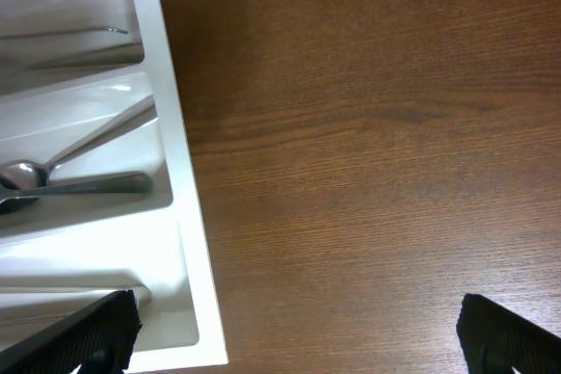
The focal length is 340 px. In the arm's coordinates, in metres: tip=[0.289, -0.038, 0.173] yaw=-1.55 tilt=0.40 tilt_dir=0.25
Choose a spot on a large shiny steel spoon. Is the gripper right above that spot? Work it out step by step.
Large shiny steel spoon: pixel (22, 175)
Going straight down, the gripper lands at: (317, 219)
Gap right in the picture: about -0.266 m
Gap up in the picture: about 0.034 m
Picture right, in the arm's axes = (cos(yaw), sin(yaw)) = (cos(-1.55), sin(-1.55)) = (0.021, -1.000)
Picture up, in the arm's axes = (-sin(yaw), cos(yaw)) = (1.000, 0.021)
Move = gap right * picture right + gap up * picture up = -0.266 * (0.021, -1.000) + 0.034 * (1.000, 0.021) = (0.028, 0.267) m
Target = tip + move = (0.289, -0.038) + (0.028, 0.267) = (0.317, 0.229) m
Distance to move = sqrt(0.028^2 + 0.267^2) = 0.268 m
Lined up (within 0.02 m)? 0.268 >= 0.02, so no
